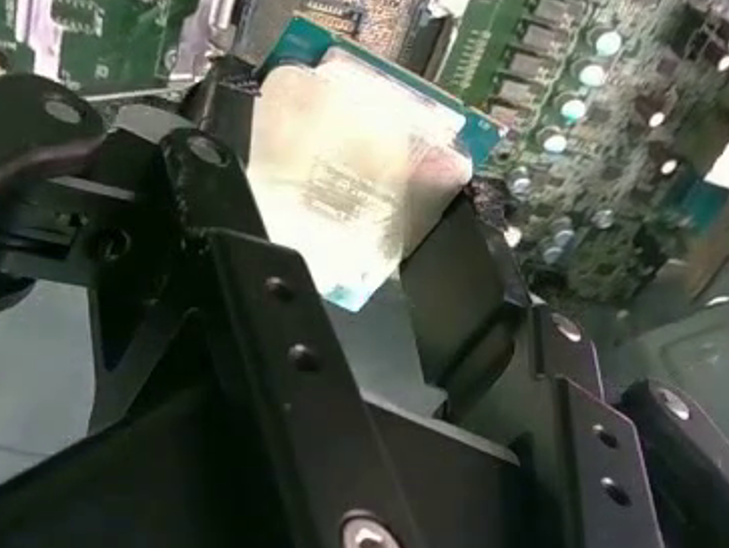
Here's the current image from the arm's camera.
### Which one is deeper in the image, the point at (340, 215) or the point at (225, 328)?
point at (340, 215)

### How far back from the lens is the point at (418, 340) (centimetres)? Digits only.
14.4

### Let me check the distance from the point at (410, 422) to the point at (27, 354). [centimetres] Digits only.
30.9

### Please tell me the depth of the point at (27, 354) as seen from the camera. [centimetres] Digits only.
35.5

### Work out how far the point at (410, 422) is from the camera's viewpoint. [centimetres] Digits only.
9.1

